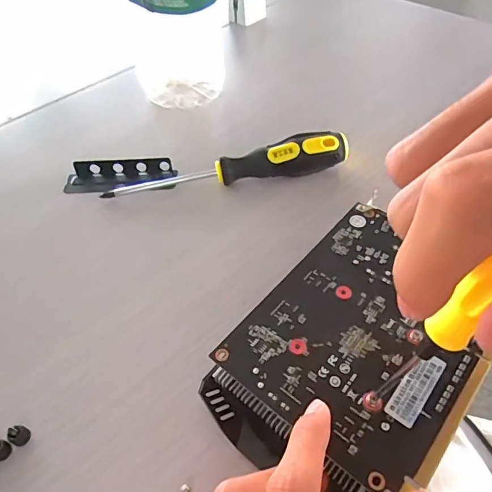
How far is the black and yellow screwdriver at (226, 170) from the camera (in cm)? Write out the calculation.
Opposite edges: (104, 198), (347, 138)
Physical span across the line of sight ≈ 20.3 cm
Span in the image = sqrt((347 - 104)^2 + (198 - 138)^2) = 250 px
Focal length ≈ 430 px
Distance = focal length * physical span / span in the image = 430 * 20.3 / 250 = 34.9 cm
